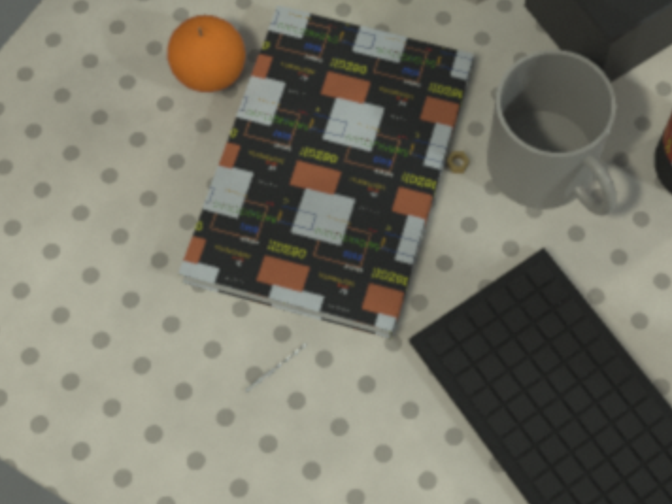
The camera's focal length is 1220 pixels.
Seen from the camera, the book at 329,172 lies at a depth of 97.4cm.
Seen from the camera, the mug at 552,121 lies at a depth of 100.1cm.
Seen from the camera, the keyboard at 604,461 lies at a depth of 88.8cm.
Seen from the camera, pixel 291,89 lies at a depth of 100.2cm.
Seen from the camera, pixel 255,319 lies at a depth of 95.4cm.
